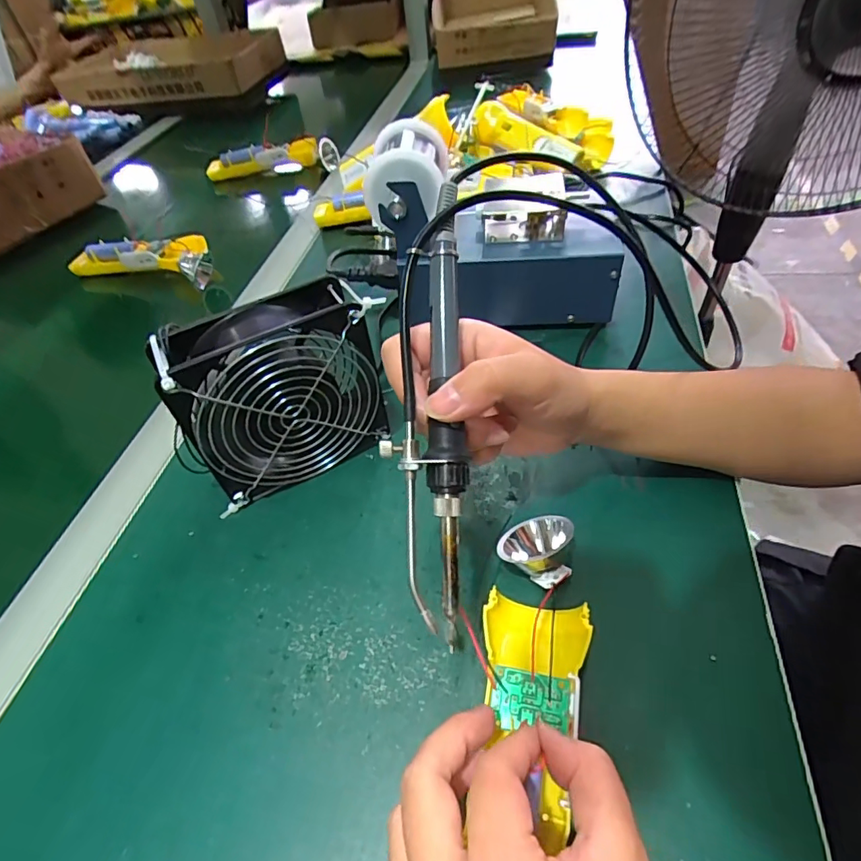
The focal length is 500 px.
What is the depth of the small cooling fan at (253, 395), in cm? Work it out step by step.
Opposite edges: (155, 374), (383, 301)
True span across the view ~ 15.7 cm
Apparent span = sqrt((383 - 155)**2 + (374 - 301)**2) = 239 px
Distance = focal length * true span / apparent span = 500 * 15.7 / 239 = 32.8 cm
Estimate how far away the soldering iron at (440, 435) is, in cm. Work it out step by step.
Opposite edges: (443, 184), (452, 648)
True span across the view ~ 21.4 cm
Apparent span = sqrt((452 - 443)**2 + (648 - 184)**2) = 464 px
Distance = focal length * true span / apparent span = 500 * 21.4 / 464 = 23.1 cm
